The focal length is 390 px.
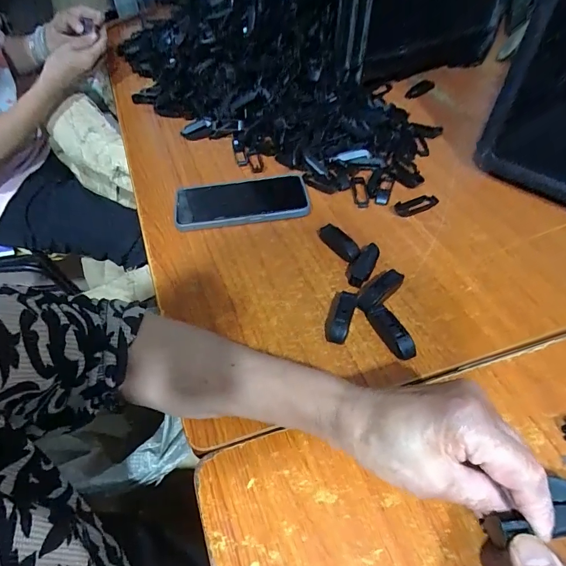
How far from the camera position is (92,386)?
0.28 meters

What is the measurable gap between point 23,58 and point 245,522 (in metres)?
0.97

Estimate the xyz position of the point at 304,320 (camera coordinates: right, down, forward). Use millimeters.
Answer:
(19, 37, 376)

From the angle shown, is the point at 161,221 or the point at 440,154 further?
the point at 440,154

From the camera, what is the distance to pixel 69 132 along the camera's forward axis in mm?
682

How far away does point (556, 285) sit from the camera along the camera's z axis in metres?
0.41

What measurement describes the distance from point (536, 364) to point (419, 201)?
8.97 inches

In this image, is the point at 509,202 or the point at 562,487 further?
the point at 509,202

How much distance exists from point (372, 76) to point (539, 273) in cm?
44.8

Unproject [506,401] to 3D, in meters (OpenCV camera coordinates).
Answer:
(0.177, 0.096, 0.326)

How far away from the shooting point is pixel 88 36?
2.207ft

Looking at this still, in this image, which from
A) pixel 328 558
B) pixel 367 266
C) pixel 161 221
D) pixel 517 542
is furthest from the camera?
pixel 161 221

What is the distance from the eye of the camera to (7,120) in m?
0.69

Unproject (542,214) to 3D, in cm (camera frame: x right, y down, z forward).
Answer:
(29.8, -7.8, 48.9)

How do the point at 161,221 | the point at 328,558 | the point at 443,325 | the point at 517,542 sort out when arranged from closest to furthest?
the point at 517,542 < the point at 328,558 < the point at 443,325 < the point at 161,221

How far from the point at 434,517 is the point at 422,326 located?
16.3cm

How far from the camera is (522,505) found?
0.22 m

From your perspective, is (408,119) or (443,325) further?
(408,119)

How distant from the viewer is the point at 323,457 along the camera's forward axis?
290 millimetres

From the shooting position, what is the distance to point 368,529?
0.856 feet

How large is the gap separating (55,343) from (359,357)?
0.808 ft

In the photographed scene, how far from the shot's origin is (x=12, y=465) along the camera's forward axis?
0.22m

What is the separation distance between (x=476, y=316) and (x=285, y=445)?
0.713 feet
